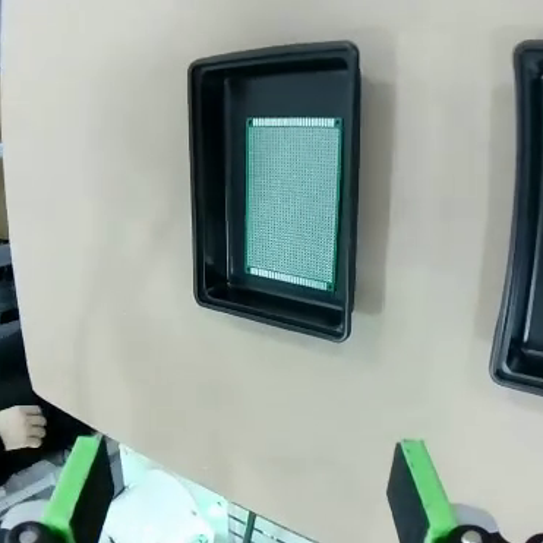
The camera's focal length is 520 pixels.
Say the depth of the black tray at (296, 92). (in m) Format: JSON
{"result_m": 0.341}

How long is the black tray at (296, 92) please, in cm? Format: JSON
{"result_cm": 18.9}

